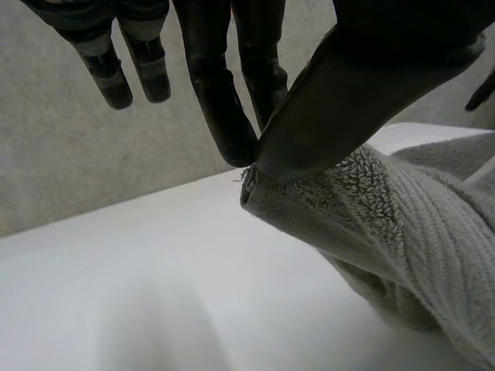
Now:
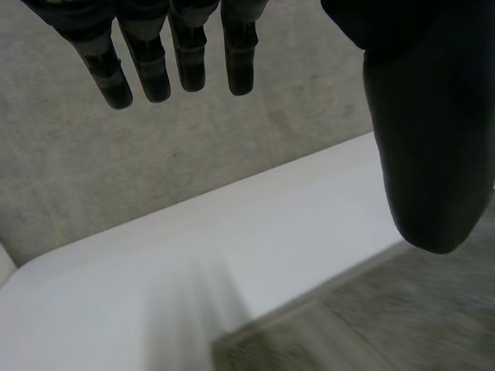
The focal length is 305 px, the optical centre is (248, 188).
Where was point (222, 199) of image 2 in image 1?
[165, 200]
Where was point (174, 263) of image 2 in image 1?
[115, 252]
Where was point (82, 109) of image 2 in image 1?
[37, 109]
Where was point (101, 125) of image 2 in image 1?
[55, 125]
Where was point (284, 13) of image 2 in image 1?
[231, 42]
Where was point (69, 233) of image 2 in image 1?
[15, 224]
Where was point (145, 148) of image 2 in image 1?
[96, 149]
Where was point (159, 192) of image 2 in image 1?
[108, 190]
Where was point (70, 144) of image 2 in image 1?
[23, 141]
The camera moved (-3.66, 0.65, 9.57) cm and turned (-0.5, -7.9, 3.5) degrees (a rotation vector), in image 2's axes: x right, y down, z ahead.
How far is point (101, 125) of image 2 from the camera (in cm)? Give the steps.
Match in image 1: (55, 125)
Lens distortion: small
With the camera's turn undone = (55, 125) rotated by (0.5, 7.9, -3.5) degrees = (106, 137)
Shift in y = 137 − 125 = 12 px
Pixels from centre = 137 − 188 = -51 px
Depth = (focal length × move down − pixels from centre × move ahead) ÷ shift = (305 × 0.65 − (-51) × 9.57) ÷ 12 = (198.25 − (-488.07)) ÷ 12 = 686.32 ÷ 12 = 57.2 cm
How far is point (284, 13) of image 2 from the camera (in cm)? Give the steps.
Match in image 1: (231, 42)
Lens distortion: small
With the camera's turn undone = (231, 42) rotated by (0.5, 7.9, -3.5) degrees = (264, 39)
Shift in y = 39 − 13 = 26 px
Pixels from centre = 39 − 188 = -149 px
Depth = (focal length × move down − pixels from centre × move ahead) ÷ shift = (305 × 0.65 − (-149) × 9.57) ÷ 26 = (198.25 − (-1425.93)) ÷ 26 = 1624.18 ÷ 26 = 62.5 cm
